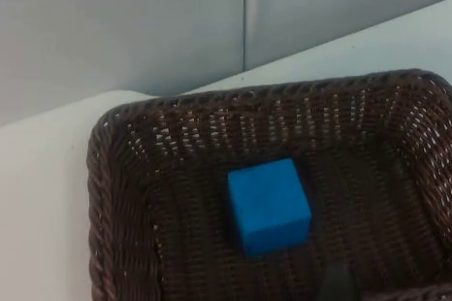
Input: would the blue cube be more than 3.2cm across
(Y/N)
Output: Y
